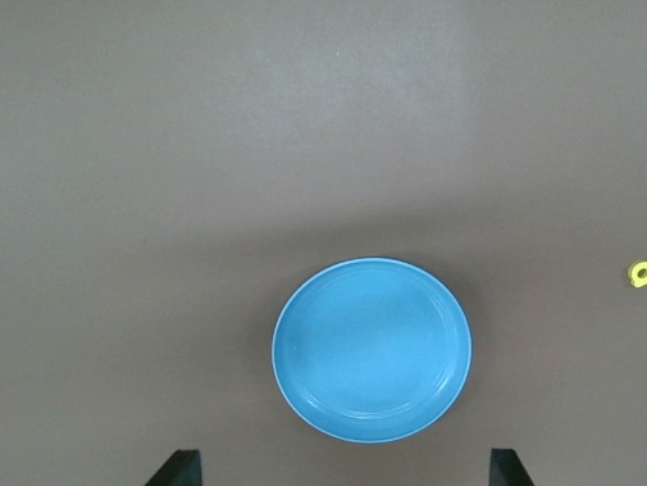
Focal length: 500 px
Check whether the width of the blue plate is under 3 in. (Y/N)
N

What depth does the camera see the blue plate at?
about 20.1 in

